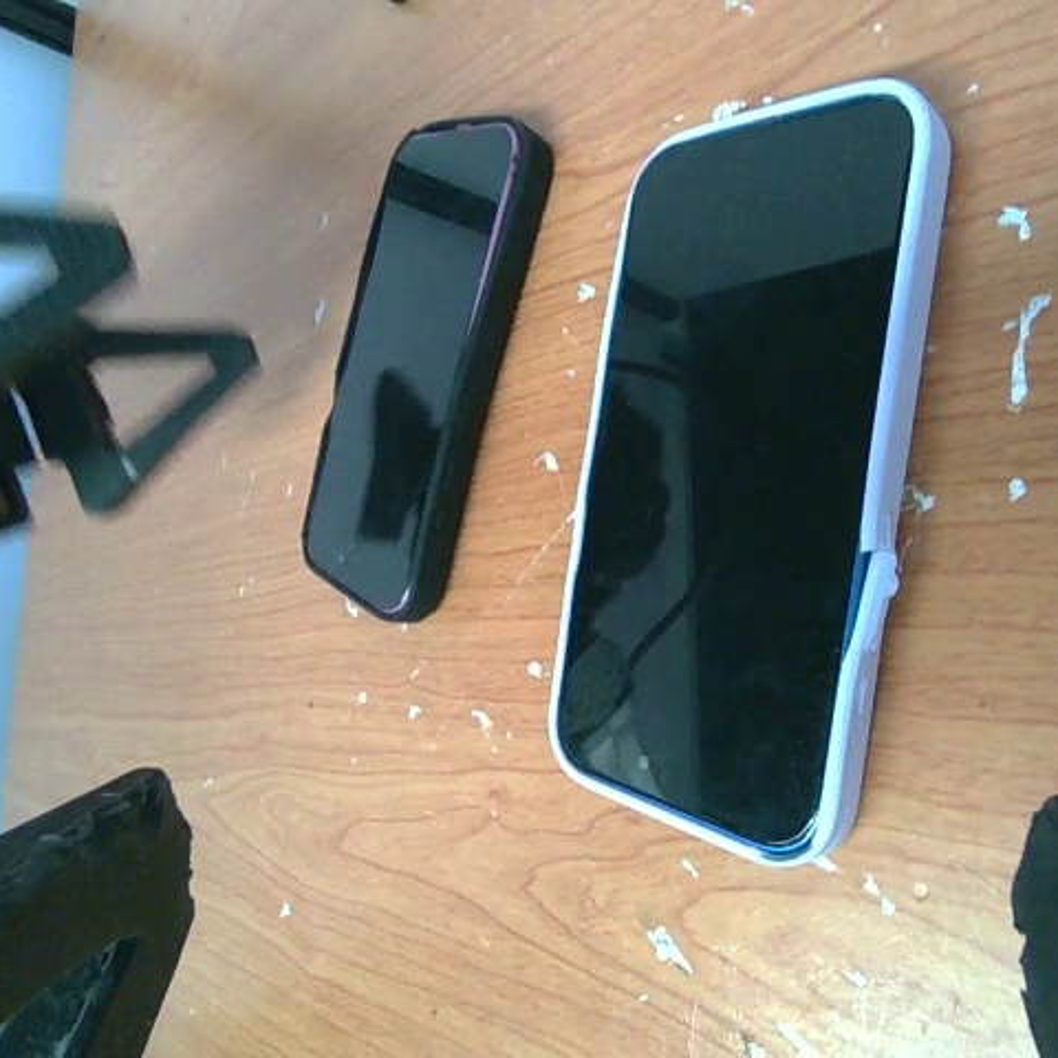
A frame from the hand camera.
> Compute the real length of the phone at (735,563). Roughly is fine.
15 centimetres
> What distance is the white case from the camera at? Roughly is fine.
16 centimetres
